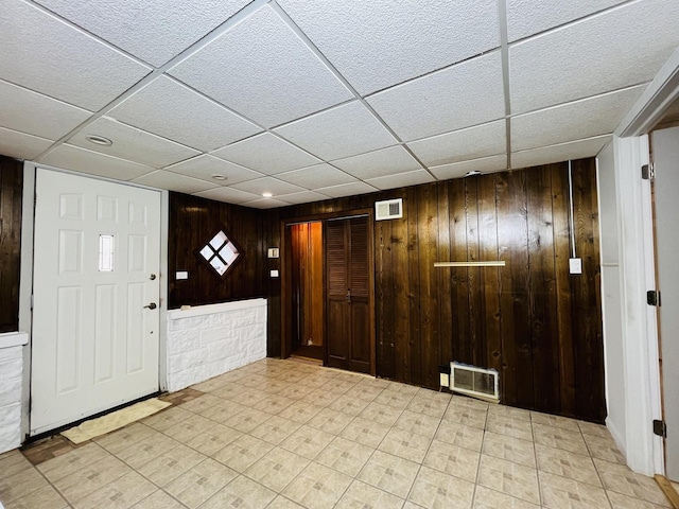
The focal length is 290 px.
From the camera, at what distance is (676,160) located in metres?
1.91

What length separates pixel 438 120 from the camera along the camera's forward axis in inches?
76.0

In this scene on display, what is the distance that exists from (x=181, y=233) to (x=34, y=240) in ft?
4.40

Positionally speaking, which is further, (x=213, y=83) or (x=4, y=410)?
(x=4, y=410)

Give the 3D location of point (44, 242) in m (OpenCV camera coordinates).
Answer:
(-2.72, -0.11, 2.64)

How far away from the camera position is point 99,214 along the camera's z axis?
9.85 feet

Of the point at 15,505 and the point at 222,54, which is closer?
the point at 222,54

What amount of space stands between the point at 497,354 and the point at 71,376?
168 inches

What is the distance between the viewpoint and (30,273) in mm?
2555

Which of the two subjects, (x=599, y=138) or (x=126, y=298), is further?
(x=126, y=298)

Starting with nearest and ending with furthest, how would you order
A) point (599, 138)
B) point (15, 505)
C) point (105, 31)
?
point (105, 31) → point (15, 505) → point (599, 138)

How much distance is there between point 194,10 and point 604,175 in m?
3.17

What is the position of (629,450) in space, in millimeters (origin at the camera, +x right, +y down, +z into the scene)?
(2081, 1404, 2061)

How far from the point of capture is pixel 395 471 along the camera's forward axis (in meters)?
2.08

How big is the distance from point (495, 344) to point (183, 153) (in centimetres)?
354

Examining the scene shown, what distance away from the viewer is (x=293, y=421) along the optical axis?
109 inches

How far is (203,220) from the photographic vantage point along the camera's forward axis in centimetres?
398

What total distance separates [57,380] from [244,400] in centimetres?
172

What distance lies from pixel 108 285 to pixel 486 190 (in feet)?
13.7

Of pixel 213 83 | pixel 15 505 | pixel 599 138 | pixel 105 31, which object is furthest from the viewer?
pixel 599 138

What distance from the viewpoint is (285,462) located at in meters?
2.18

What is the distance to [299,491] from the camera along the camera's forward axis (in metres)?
1.89

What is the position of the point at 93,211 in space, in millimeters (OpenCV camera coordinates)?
(-2533, -443, 2963)
